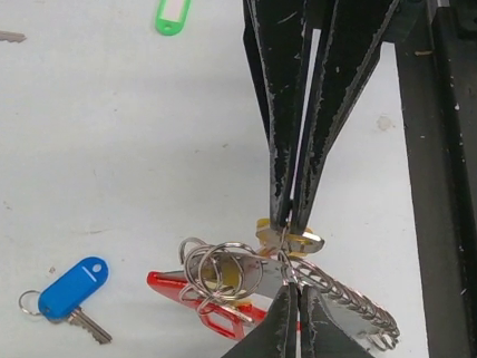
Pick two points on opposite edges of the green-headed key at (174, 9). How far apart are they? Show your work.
True span ≈ 2.3 cm
Endpoints: (159, 6), (187, 13)
Apparent span = √((187 - 159)² + (13 - 6)²) = 29 px
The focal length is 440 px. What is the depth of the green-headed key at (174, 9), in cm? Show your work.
Distance = focal length · true span / apparent span = 440 · 2.3 / 29 = 34.9 cm
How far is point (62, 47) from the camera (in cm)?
34.0
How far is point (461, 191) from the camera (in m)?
0.32
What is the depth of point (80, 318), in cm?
27.7
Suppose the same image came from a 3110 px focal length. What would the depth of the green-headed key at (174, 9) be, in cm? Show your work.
Distance = focal length · true span / apparent span = 3110 · 2.3 / 29 = 246.7 cm
